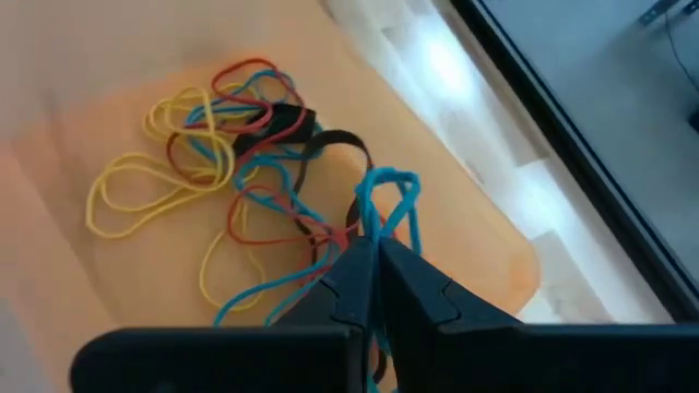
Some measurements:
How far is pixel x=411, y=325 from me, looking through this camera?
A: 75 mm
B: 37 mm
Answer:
A
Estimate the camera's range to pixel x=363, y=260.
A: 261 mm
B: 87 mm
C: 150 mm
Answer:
B
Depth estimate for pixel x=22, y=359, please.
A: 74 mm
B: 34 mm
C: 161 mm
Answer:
C
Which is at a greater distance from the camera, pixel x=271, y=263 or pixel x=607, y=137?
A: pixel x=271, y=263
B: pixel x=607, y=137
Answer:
B
